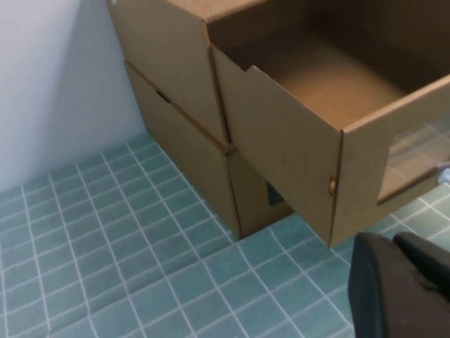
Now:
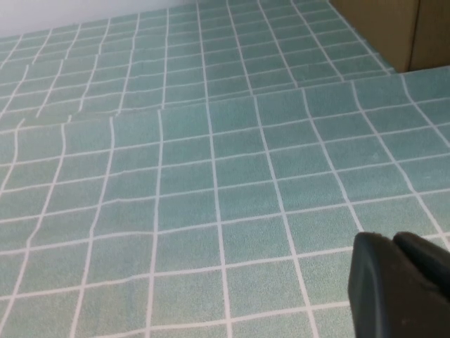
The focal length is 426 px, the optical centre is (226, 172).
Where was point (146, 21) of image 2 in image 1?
[3, 206]
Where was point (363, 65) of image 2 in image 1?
[209, 232]
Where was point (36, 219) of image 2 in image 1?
out of view
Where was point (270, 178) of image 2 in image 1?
out of view
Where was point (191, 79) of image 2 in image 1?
[67, 280]
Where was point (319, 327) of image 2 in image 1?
out of view
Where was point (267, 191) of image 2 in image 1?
out of view
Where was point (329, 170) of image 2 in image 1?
out of view
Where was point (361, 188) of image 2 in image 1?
out of view
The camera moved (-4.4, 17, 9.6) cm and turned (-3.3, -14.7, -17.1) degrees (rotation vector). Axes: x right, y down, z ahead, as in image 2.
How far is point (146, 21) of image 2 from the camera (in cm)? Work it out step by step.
Same point in image 1: (3, 206)
Lens distortion: small
With the camera's turn undone = (3, 206) rotated by (3.3, 14.7, 17.1) degrees = (130, 134)
Parallax in y = 134 - 21 = 113 px
Pixels from centre = 134 - 172 = -38 px
Depth = (focal length * move down - pixels from centre * move ahead) / parallax = (426 * 17 - (-38) * 9.6) / 113 = (7242 - (-364.8)) / 113 = 7606.8 / 113 = 67.3 cm
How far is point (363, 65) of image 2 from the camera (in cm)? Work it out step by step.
Same point in image 1: (209, 232)
Lens distortion: small
With the camera's turn undone = (209, 232) rotated by (3.3, 14.7, 17.1) degrees = (304, 217)
Parallax in y = 217 - 65 = 152 px
Pixels from centre = 217 - 172 = 45 px
Depth = (focal length * move down - pixels from centre * move ahead) / parallax = (426 * 17 - 45 * 9.6) / 152 = (7242 - 432) / 152 = 6810 / 152 = 44.8 cm
